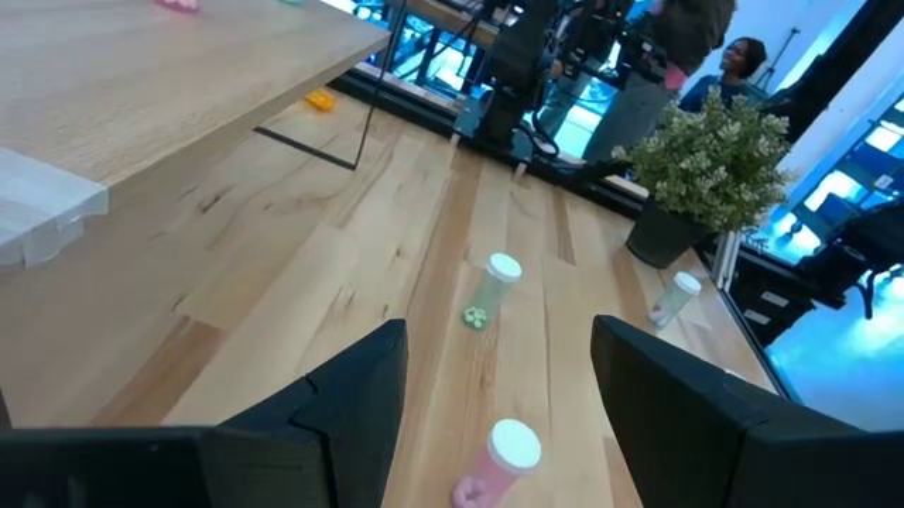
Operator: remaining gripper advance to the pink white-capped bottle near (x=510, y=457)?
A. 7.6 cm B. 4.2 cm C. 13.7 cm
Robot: A.
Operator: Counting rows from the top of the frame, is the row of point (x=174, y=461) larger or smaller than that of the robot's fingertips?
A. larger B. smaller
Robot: A.
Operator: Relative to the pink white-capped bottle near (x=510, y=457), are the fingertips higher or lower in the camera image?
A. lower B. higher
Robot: B.
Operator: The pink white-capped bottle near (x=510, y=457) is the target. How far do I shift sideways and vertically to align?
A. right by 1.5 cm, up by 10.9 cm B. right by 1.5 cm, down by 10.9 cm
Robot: B.
